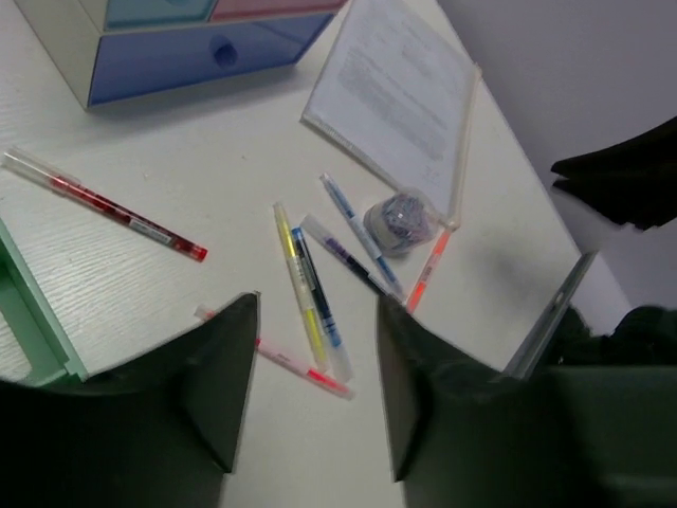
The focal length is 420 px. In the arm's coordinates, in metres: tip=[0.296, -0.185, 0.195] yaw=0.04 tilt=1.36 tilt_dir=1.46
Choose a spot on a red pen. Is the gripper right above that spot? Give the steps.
Red pen: at (22, 163)
Spot straight below the gripper: (174, 372)
Error right in the picture ≈ -0.119 m
Error up in the picture ≈ 0.119 m
Picture right, in the arm's axes = (cos(yaw), sin(yaw)) = (cos(0.04), sin(0.04)) = (0.999, 0.040)
Picture up, in the arm's axes = (-sin(yaw), cos(yaw)) = (-0.040, 0.999)
Move = error right · picture right + error up · picture up = -0.119 · (0.999, 0.040) + 0.119 · (-0.040, 0.999) = (-0.124, 0.114) m
Target = tip + move = (0.296, -0.185) + (-0.124, 0.114) = (0.172, -0.071) m
Distance to move = √((-0.124)² + 0.114²) = 0.168 m
Lined up (within 0.02 m)? 0.168 ≥ 0.02, so no
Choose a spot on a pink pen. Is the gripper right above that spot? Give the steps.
Pink pen: at (276, 355)
Spot straight below the gripper: (174, 372)
Error right in the picture ≈ 0.074 m
Error up in the picture ≈ 0.019 m
Picture right, in the arm's axes = (cos(yaw), sin(yaw)) = (cos(0.04), sin(0.04)) = (0.999, 0.040)
Picture up, in the arm's axes = (-sin(yaw), cos(yaw)) = (-0.040, 0.999)
Move = error right · picture right + error up · picture up = 0.074 · (0.999, 0.040) + 0.019 · (-0.040, 0.999) = (0.073, 0.022) m
Target = tip + move = (0.296, -0.185) + (0.073, 0.022) = (0.369, -0.163) m
Distance to move = √(0.073² + 0.022²) = 0.076 m
Lined up (within 0.02 m)? 0.076 ≥ 0.02, so no
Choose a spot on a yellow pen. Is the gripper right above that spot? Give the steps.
Yellow pen: at (309, 312)
Spot straight below the gripper: (174, 372)
Error right in the picture ≈ 0.102 m
Error up in the picture ≈ 0.059 m
Picture right, in the arm's axes = (cos(yaw), sin(yaw)) = (cos(0.04), sin(0.04)) = (0.999, 0.040)
Picture up, in the arm's axes = (-sin(yaw), cos(yaw)) = (-0.040, 0.999)
Move = error right · picture right + error up · picture up = 0.102 · (0.999, 0.040) + 0.059 · (-0.040, 0.999) = (0.100, 0.063) m
Target = tip + move = (0.296, -0.185) + (0.100, 0.063) = (0.396, -0.122) m
Distance to move = √(0.100² + 0.063²) = 0.118 m
Lined up (within 0.02 m)? 0.118 ≥ 0.02, so no
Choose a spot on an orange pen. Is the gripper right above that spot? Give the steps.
Orange pen: at (440, 246)
Spot straight below the gripper: (174, 372)
Error right in the picture ≈ 0.280 m
Error up in the picture ≈ 0.172 m
Picture right, in the arm's axes = (cos(yaw), sin(yaw)) = (cos(0.04), sin(0.04)) = (0.999, 0.040)
Picture up, in the arm's axes = (-sin(yaw), cos(yaw)) = (-0.040, 0.999)
Move = error right · picture right + error up · picture up = 0.280 · (0.999, 0.040) + 0.172 · (-0.040, 0.999) = (0.273, 0.183) m
Target = tip + move = (0.296, -0.185) + (0.273, 0.183) = (0.569, -0.002) m
Distance to move = √(0.273² + 0.183²) = 0.329 m
Lined up (within 0.02 m)? 0.329 ≥ 0.02, so no
